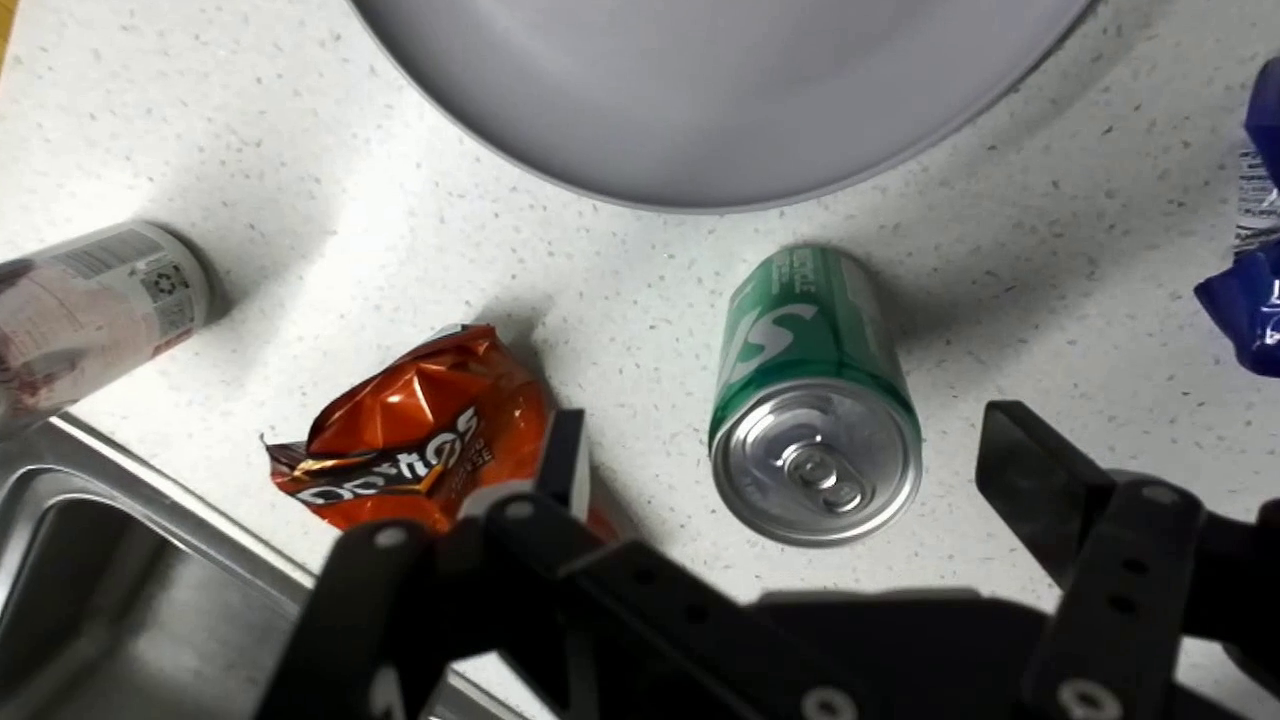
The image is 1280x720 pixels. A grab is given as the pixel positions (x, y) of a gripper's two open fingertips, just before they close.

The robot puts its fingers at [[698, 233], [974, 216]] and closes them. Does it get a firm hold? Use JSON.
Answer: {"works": false, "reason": "misses"}

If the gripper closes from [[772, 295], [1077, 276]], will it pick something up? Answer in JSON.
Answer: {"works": false, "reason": "slips"}

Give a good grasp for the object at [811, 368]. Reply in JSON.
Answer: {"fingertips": [[682, 409], [949, 407]]}

